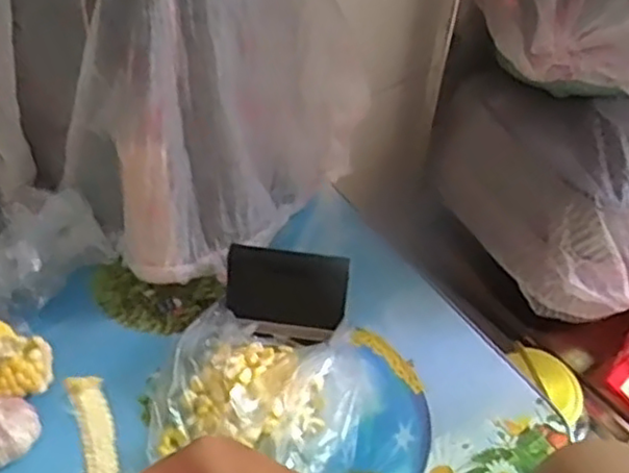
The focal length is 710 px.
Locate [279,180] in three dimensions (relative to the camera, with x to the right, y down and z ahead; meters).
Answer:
(-0.033, -0.053, 0.678)

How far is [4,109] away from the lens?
1.708ft

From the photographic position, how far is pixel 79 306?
1.992 feet

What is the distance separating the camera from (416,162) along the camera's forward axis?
1070 millimetres

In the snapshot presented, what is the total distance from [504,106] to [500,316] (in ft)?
1.11

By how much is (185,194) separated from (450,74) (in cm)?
51.2

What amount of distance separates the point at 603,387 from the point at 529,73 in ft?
1.53

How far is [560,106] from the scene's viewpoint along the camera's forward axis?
37.23 inches

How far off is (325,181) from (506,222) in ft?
1.13

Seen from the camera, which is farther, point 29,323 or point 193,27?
point 29,323

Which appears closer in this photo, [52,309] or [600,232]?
[52,309]

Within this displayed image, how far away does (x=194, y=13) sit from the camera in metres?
0.50

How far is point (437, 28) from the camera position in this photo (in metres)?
0.92

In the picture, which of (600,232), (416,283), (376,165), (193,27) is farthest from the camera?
(376,165)

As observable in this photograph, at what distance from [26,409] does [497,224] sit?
2.277 feet

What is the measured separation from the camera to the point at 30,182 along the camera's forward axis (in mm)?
608

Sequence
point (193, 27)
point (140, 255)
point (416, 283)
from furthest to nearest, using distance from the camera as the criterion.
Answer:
1. point (416, 283)
2. point (140, 255)
3. point (193, 27)

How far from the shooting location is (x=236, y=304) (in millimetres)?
587

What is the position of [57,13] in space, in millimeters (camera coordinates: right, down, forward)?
(-175, -152, 493)

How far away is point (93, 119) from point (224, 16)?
0.403 feet

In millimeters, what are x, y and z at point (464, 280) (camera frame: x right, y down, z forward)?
(239, 70, 1112)

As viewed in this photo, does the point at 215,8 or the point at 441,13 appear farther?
the point at 441,13

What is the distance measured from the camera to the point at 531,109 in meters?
0.95
